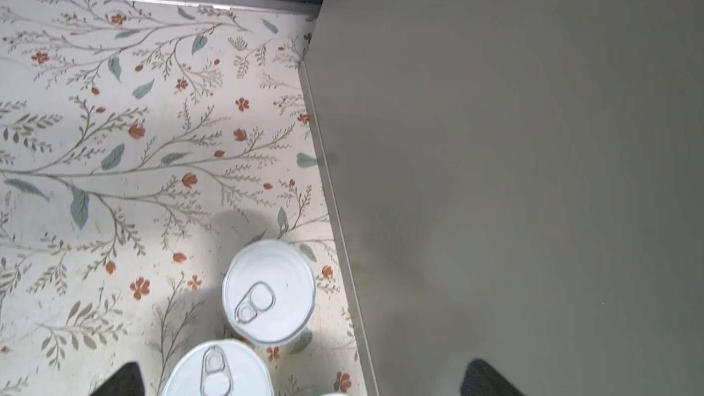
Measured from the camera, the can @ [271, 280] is 27cm away.
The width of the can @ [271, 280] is 7cm.
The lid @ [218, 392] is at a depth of 23cm.
